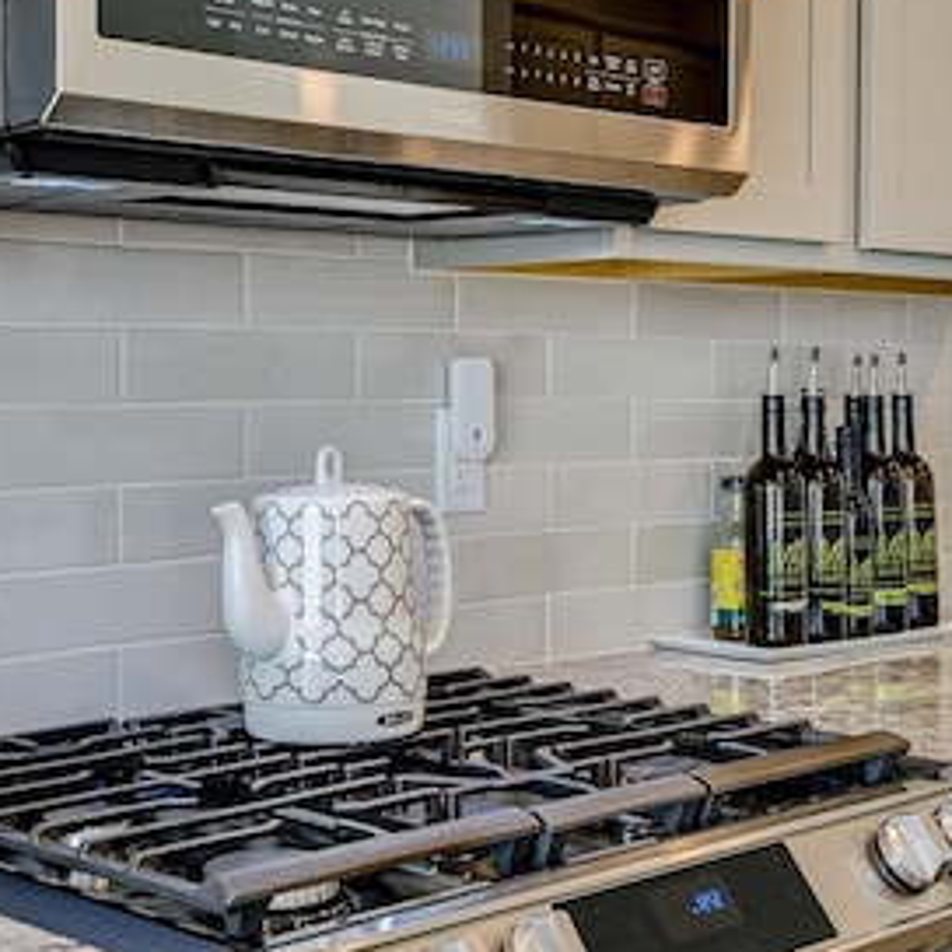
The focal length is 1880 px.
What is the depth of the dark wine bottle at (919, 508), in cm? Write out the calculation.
Edges: (903, 353), (929, 627)
Actual size ~ 37.1 cm
Size in the image = sqrt((929 - 903)**2 + (627 - 353)**2) = 275 px
Depth = focal length * actual size / size in the image = 1880 * 37.1 / 275 = 253.6 cm
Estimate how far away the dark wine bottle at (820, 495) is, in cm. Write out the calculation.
Edges: (815, 347), (829, 641)
Actual size ~ 37.4 cm
Size in the image = sqrt((829 - 815)**2 + (641 - 347)**2) = 294 px
Depth = focal length * actual size / size in the image = 1880 * 37.4 / 294 = 239.2 cm
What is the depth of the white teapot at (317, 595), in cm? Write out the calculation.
Edges: (327, 444), (327, 745)
Actual size ~ 27.1 cm
Size in the image = 745 - 444 = 301 px
Depth = focal length * actual size / size in the image = 1880 * 27.1 / 301 = 169.3 cm
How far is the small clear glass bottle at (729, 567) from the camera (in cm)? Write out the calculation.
Edges: (727, 473), (727, 641)
Actual size ~ 21.4 cm
Size in the image = 641 - 473 = 168 px
Depth = focal length * actual size / size in the image = 1880 * 21.4 / 168 = 239.5 cm
